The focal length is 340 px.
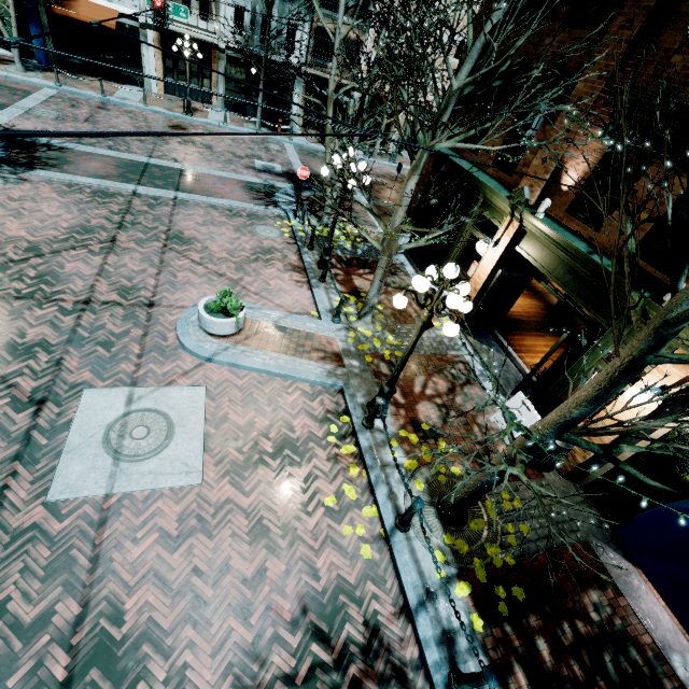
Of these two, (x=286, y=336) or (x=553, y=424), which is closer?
(x=553, y=424)

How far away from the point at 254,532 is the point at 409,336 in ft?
21.2

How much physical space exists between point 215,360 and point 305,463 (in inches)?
117

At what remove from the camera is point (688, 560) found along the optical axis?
110 inches

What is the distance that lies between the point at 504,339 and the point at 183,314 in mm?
9467

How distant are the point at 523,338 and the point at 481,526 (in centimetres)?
725

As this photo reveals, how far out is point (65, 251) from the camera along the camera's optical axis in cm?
894

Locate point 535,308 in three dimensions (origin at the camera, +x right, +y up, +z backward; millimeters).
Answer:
(7471, 1410, -13469)

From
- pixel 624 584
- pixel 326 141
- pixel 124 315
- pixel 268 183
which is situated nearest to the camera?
pixel 624 584

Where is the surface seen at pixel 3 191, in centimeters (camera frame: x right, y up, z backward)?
(-1007, 453, -1018)

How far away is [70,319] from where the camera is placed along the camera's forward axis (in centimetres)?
739

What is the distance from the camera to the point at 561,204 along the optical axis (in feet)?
25.7

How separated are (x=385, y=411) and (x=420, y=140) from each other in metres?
5.58

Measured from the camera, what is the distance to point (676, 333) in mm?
3219

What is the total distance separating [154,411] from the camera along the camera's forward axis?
249 inches

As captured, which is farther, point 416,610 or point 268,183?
point 268,183

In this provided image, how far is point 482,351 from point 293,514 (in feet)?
23.7

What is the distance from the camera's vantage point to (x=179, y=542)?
4.98 meters

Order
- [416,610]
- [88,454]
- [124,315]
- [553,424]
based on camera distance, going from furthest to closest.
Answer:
1. [124,315]
2. [88,454]
3. [416,610]
4. [553,424]

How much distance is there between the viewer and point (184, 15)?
15953 mm

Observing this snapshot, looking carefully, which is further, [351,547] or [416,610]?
[351,547]

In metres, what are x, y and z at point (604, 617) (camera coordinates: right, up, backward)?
(4.27, -4.48, -5.65)

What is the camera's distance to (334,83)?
33.6 feet
